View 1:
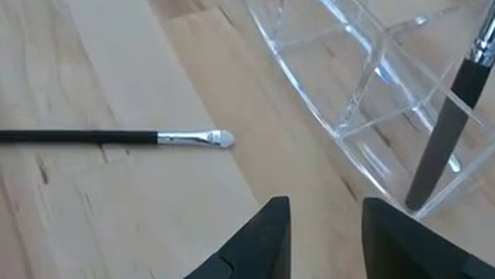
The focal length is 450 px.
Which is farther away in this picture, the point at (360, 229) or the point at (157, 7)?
the point at (157, 7)

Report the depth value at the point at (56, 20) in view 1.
259 mm

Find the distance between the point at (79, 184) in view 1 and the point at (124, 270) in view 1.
45 mm

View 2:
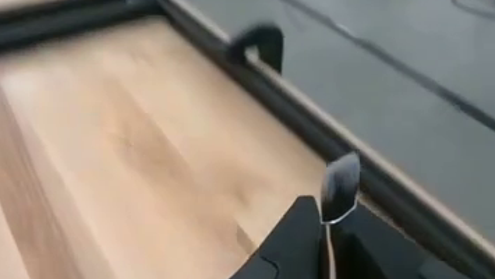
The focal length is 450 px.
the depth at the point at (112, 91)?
439 mm

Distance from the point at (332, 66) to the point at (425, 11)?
860 mm

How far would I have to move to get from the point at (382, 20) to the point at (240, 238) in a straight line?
2297 mm

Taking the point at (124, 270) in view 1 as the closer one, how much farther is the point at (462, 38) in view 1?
98 mm

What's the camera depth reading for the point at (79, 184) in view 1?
207 mm

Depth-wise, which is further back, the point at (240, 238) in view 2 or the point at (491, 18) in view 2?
the point at (491, 18) in view 2

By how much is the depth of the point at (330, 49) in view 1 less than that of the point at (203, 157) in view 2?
108 mm

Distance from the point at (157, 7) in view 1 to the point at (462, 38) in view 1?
196 mm

